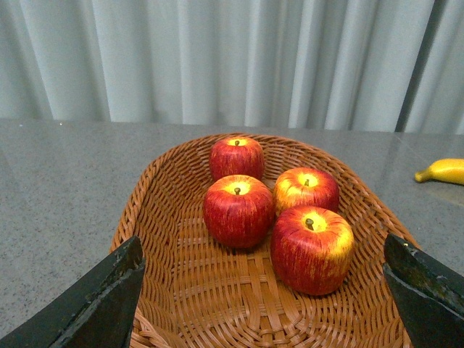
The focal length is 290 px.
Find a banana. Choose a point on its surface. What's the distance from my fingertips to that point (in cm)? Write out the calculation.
Where the fingertips would meet: pixel (257, 239), depth ≈ 10.2 cm
Banana: pixel (443, 170), depth ≈ 44.2 cm
Ahead = object depth - fingertip depth = 44.2 - 10.2 = 34.0 cm
Right of the fingertips ≈ 31.7 cm
Down from the fingertips ≈ -3.4 cm
Distance = sqrt(ahead^2 + right^2 + down^2) = sqrt(34.0^2 + 31.7^2 + (-3.4)^2) = 46.6 cm
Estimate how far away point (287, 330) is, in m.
0.216
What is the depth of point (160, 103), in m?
0.675
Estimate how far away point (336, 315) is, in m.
0.228
